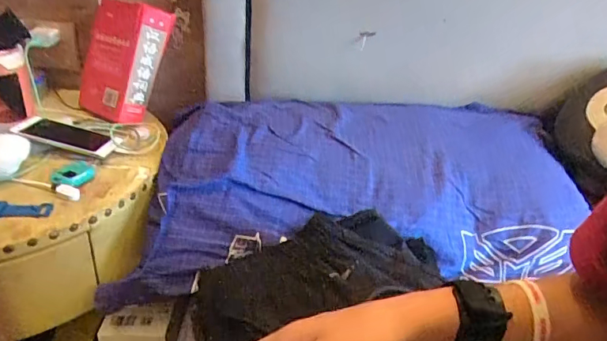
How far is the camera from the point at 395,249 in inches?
22.08

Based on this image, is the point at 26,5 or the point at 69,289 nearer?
the point at 69,289

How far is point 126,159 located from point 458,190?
1.643 ft

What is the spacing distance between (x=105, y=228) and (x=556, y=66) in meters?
0.925

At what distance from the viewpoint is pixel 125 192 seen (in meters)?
0.613

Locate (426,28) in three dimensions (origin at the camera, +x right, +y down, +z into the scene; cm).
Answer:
(27.6, -32.1, 103.2)

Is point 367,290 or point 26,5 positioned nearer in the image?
point 367,290

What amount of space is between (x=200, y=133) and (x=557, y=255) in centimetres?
54.8

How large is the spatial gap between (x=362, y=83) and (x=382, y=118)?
0.317 meters

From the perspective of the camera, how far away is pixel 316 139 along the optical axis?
723 mm

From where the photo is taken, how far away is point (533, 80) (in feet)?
3.206

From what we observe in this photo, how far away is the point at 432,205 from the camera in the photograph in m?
0.666

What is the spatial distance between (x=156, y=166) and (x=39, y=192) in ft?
0.508

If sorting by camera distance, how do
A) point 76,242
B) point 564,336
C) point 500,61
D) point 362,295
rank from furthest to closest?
point 500,61 → point 76,242 → point 362,295 → point 564,336

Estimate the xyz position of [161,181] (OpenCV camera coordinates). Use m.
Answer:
(-0.202, 0.015, 0.653)

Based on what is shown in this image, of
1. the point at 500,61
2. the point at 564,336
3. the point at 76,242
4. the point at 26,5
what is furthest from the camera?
the point at 500,61

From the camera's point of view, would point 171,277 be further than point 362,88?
No

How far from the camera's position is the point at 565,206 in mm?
714

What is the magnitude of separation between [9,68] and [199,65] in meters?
0.369

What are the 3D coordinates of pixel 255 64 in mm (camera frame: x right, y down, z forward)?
(-92, -206, 888)

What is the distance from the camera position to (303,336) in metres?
0.341

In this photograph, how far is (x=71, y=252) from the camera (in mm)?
567

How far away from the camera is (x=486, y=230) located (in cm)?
67.7
